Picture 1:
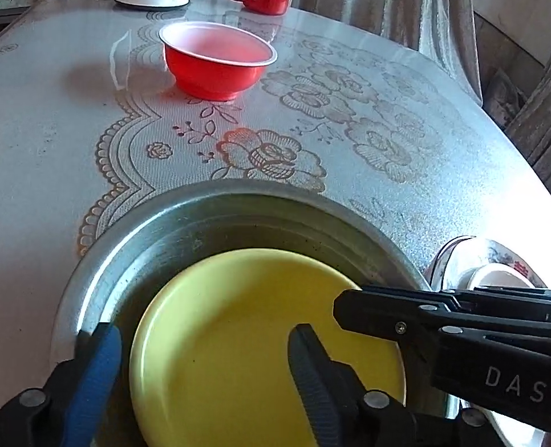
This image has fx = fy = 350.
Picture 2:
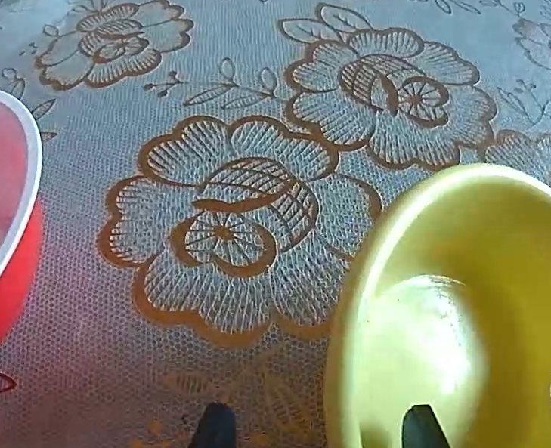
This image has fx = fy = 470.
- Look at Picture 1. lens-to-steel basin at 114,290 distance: 12.7 cm.
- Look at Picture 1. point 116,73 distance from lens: 31.2 cm.
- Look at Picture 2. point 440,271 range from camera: 13.7 cm.
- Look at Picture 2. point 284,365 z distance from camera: 14.9 cm.
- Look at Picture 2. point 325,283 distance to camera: 16.7 cm.
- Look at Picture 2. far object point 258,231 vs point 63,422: Point 258,231.
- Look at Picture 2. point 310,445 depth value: 13.5 cm.
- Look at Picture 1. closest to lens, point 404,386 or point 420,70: Point 404,386.
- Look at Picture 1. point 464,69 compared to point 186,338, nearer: Point 186,338.
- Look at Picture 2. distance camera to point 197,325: 15.6 cm.
